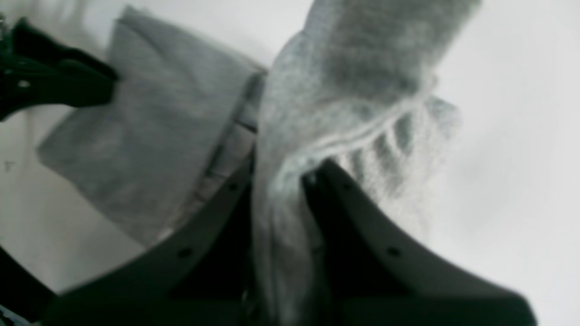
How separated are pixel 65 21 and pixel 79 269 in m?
0.25

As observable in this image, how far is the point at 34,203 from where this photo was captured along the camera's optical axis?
0.25 m

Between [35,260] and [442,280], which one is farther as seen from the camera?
[35,260]

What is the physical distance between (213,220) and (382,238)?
0.04m

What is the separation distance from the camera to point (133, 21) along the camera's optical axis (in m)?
0.24

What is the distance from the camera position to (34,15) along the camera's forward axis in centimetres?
25.3

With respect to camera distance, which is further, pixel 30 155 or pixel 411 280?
pixel 30 155

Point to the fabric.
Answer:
[281, 190]

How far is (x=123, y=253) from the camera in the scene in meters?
0.23

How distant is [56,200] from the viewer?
0.24 meters

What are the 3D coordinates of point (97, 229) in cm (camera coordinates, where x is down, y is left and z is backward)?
(6.4, 18.7, -23.9)

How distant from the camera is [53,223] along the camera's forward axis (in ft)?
0.80

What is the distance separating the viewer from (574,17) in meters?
0.23

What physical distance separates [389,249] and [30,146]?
1.147 ft

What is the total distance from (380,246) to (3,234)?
0.37 metres

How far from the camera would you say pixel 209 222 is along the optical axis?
6.8cm

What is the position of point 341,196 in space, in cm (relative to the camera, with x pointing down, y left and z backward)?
(1.0, -1.6, -7.9)
